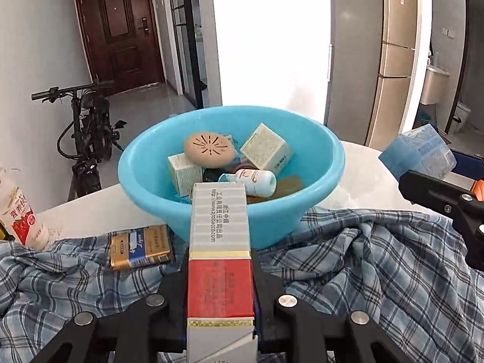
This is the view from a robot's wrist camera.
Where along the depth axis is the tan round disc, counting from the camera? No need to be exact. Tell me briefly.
Roughly 361 millimeters.
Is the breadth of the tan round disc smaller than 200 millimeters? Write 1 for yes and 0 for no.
1
